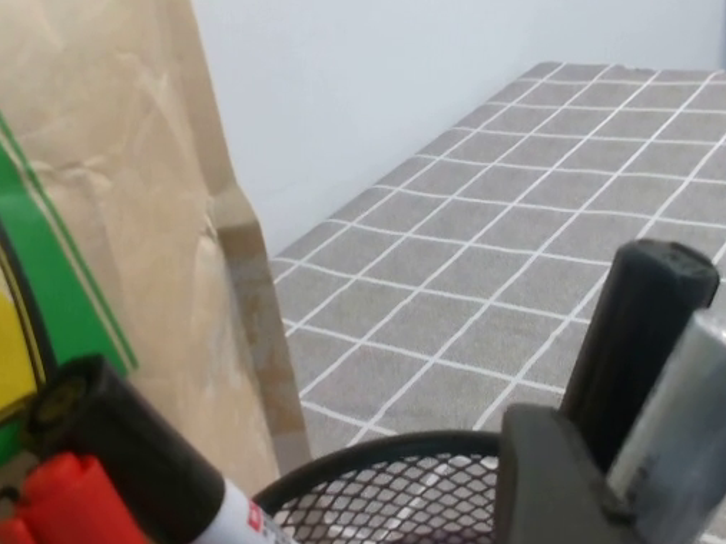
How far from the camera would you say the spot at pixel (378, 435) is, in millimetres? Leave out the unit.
334
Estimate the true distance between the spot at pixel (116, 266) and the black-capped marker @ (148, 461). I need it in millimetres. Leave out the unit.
40
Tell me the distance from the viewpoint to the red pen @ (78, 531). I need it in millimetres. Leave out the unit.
106
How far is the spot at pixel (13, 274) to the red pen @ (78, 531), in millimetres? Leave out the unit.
44
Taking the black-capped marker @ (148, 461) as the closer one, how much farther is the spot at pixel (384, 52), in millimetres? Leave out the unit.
408
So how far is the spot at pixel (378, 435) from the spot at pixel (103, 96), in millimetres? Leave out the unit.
214
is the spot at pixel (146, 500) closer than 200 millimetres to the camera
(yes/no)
yes
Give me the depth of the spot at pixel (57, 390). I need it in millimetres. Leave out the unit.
127
